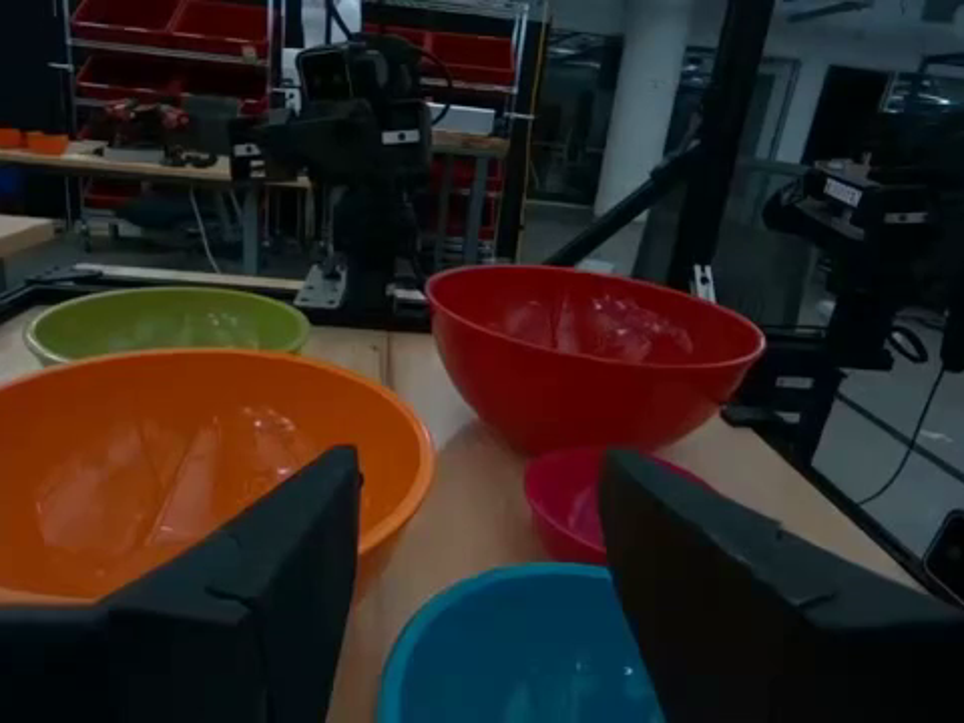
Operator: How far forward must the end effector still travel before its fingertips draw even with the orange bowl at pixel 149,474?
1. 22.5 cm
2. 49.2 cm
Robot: 1. 22.5 cm
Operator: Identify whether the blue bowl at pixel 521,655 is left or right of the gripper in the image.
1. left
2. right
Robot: 2. right
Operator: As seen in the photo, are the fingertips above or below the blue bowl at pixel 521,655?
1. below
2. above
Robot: 2. above
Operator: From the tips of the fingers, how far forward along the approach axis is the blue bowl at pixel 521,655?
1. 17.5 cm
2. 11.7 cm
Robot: 2. 11.7 cm
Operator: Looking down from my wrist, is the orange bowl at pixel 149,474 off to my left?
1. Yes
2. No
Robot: 1. Yes
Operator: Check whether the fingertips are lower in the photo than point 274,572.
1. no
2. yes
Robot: 1. no
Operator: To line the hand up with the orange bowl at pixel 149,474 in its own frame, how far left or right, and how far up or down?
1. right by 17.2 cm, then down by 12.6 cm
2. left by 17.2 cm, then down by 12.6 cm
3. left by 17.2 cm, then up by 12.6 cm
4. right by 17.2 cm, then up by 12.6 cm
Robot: 2. left by 17.2 cm, then down by 12.6 cm
